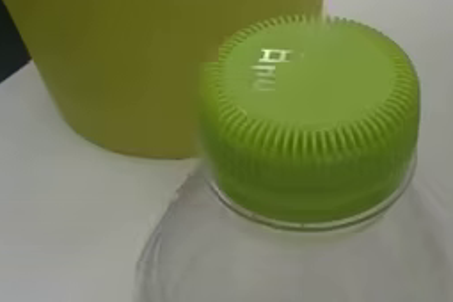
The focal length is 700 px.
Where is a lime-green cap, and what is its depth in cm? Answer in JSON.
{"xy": [281, 118], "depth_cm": 9.0}
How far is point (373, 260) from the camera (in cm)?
10.6
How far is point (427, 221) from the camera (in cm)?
34.0
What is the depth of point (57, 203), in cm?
35.2
